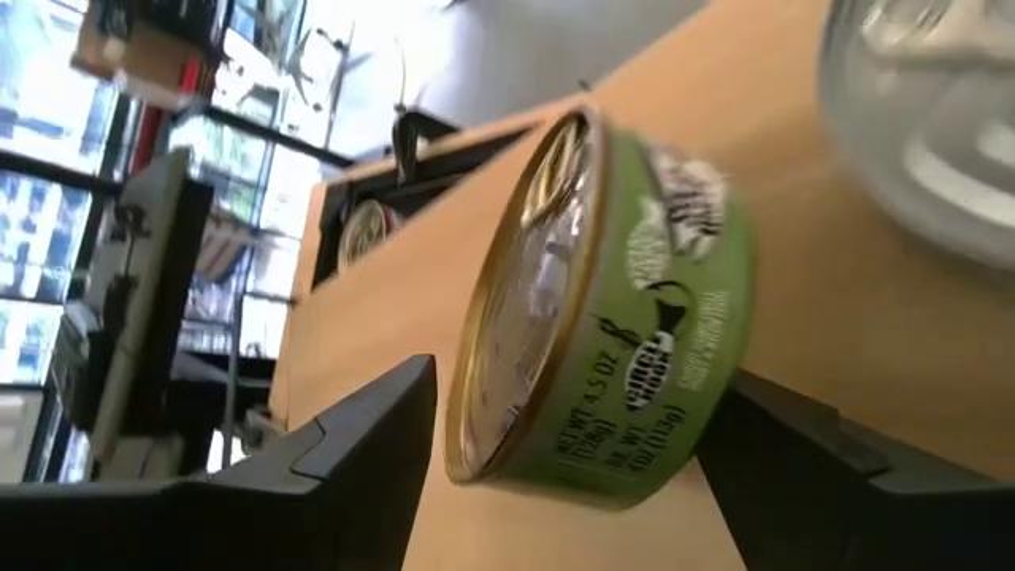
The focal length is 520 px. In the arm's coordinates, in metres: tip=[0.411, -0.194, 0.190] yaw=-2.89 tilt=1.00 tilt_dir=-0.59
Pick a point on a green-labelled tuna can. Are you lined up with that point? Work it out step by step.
Green-labelled tuna can: at (605, 335)
Where the gripper would land if lowered vertically: (567, 374)
Offset right in the picture ≈ 0.028 m
Offset up in the picture ≈ 0.000 m
Picture right, in the arm's axes = (cos(yaw), sin(yaw)) = (cos(-2.89), sin(-2.89)) = (-0.969, -0.249)
Picture up, in the arm's axes = (-sin(yaw), cos(yaw)) = (0.249, -0.969)
Move = offset right × picture right + offset up × picture up = 0.028 × (-0.969, -0.249) + 0.000 × (0.249, -0.969) = (-0.027, -0.007) m
Goal = tip + move = (0.411, -0.194) + (-0.027, -0.007) = (0.384, -0.201) m
Distance to move = √((-0.027)² + (-0.007)²) = 0.028 m
Lined up (within 0.02 m)? 0.028 ≥ 0.02, so no
